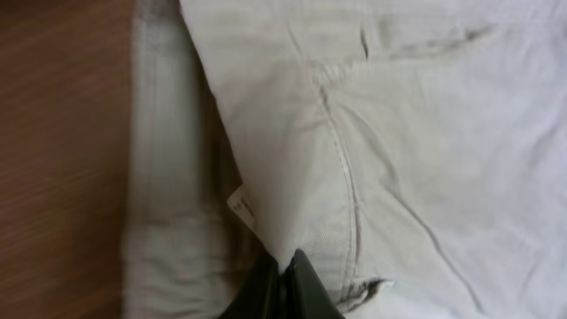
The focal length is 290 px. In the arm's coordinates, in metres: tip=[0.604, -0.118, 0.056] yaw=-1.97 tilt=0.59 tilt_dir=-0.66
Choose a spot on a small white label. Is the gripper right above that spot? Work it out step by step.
Small white label: pixel (236, 202)
Going straight down, the gripper lands at: (266, 240)
Offset right in the picture ≈ -0.014 m
Offset up in the picture ≈ 0.019 m
Picture right, in the arm's axes = (cos(yaw), sin(yaw)) = (cos(-1.97), sin(-1.97)) = (-0.389, -0.921)
Picture up, in the arm's axes = (-sin(yaw), cos(yaw)) = (0.921, -0.389)
Move = offset right · picture right + offset up · picture up = -0.014 · (-0.389, -0.921) + 0.019 · (0.921, -0.389) = (0.023, 0.006) m
New position = tip + move = (0.604, -0.118) + (0.023, 0.006) = (0.627, -0.112) m
Distance to move = √(0.023² + 0.006²) = 0.024 m
Lined up (within 0.02 m)? 0.024 ≥ 0.02, so no
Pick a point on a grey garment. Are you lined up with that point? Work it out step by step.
Grey garment: pixel (191, 246)
Going straight down, the gripper lands at: (266, 240)
Offset right in the picture ≈ -0.036 m
Offset up in the picture ≈ -0.003 m
Picture right, in the arm's axes = (cos(yaw), sin(yaw)) = (cos(-1.97), sin(-1.97)) = (-0.389, -0.921)
Picture up, in the arm's axes = (-sin(yaw), cos(yaw)) = (0.921, -0.389)
Move = offset right · picture right + offset up · picture up = -0.036 · (-0.389, -0.921) + (-0.003) · (0.921, -0.389) = (0.011, 0.034) m
New position = tip + move = (0.604, -0.118) + (0.011, 0.034) = (0.615, -0.084) m
Distance to move = √(0.011² + 0.034²) = 0.036 m
Lined up (within 0.02 m)? 0.036 ≥ 0.02, so no
